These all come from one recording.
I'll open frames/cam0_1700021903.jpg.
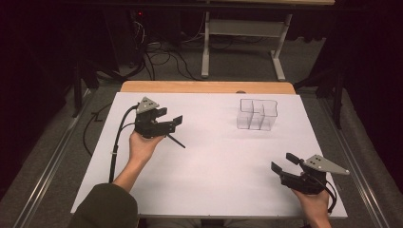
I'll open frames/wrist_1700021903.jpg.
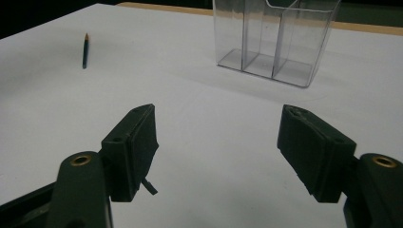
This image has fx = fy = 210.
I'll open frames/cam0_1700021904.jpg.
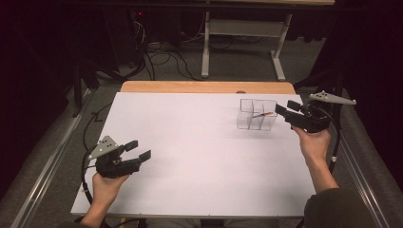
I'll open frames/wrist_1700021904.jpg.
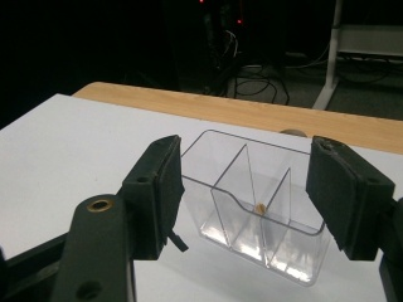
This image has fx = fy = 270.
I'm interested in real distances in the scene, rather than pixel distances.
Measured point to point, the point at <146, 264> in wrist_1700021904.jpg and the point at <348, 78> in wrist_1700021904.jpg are 1.785 metres apart.
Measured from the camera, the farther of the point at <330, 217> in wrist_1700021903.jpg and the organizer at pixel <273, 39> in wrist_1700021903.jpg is the organizer at pixel <273, 39> in wrist_1700021903.jpg.
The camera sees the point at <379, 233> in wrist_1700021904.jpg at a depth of 0.072 metres.
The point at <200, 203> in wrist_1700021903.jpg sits 0.156 metres from the camera.
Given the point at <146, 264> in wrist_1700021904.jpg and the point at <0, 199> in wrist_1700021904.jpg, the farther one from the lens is the point at <0, 199> in wrist_1700021904.jpg.
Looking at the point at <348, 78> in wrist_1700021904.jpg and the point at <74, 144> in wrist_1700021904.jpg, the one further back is the point at <348, 78> in wrist_1700021904.jpg.
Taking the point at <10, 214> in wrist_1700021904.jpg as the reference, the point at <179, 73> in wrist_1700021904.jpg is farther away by 1.231 metres.
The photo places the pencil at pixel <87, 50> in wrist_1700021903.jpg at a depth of 0.375 metres.
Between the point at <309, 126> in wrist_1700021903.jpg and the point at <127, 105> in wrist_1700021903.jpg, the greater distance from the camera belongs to the point at <127, 105> in wrist_1700021903.jpg.
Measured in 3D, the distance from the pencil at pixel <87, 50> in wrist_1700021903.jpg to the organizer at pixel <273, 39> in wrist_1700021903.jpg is 0.326 metres.
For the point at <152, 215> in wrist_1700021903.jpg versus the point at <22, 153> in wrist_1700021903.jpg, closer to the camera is the point at <152, 215> in wrist_1700021903.jpg.
